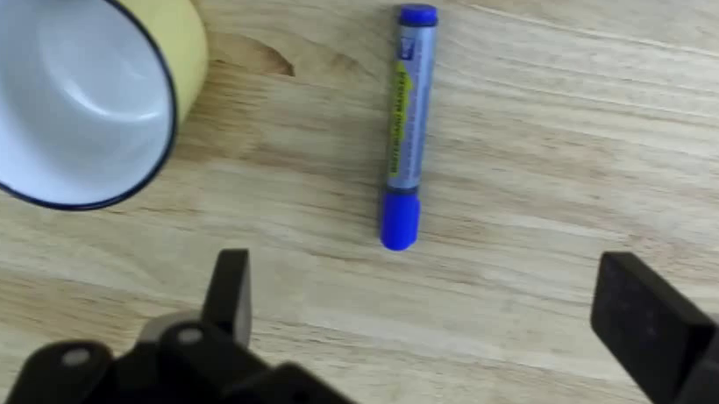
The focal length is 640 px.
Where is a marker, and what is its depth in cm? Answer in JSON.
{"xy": [409, 124], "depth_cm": 31.3}
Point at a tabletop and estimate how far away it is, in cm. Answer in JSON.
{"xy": [689, 143], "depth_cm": 32.3}
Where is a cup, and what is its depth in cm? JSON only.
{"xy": [52, 88], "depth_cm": 32.1}
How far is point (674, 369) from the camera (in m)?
0.127
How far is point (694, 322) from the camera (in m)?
0.125
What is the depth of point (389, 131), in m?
0.333
